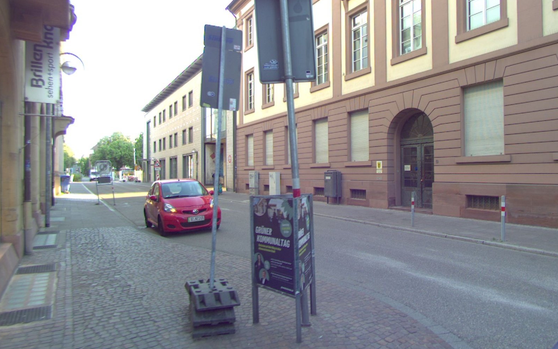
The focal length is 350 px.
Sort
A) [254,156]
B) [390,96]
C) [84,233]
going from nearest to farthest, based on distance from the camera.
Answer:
[84,233] < [390,96] < [254,156]

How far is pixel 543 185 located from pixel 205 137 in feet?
92.8

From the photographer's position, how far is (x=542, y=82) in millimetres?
8953

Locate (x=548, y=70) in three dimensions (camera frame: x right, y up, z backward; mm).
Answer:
(7051, 2607, -8820)

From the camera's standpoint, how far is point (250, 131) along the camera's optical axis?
2414 centimetres

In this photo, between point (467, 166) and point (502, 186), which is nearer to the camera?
point (502, 186)

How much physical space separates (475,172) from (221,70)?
9611 mm

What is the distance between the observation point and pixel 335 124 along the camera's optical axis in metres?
16.3

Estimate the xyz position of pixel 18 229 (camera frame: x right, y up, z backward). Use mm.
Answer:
(-4350, -880, -6018)

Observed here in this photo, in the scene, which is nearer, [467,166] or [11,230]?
[11,230]

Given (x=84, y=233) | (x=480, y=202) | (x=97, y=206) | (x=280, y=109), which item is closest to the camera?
(x=84, y=233)

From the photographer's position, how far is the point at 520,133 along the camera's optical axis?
9.44 metres

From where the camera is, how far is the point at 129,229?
9573mm

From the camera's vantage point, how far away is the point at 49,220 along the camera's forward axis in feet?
36.5

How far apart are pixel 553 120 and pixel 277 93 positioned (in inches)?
574

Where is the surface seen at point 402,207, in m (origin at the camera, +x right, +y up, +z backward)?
(4.65, -1.18, -12.94)

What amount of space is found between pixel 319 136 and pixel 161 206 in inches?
402

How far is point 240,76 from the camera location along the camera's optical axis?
380 centimetres

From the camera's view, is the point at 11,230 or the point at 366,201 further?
the point at 366,201

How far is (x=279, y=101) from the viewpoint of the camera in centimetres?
2073

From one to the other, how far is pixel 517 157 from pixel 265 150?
15.1 meters

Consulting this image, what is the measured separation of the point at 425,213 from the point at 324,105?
24.1 feet

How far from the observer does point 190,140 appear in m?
36.9
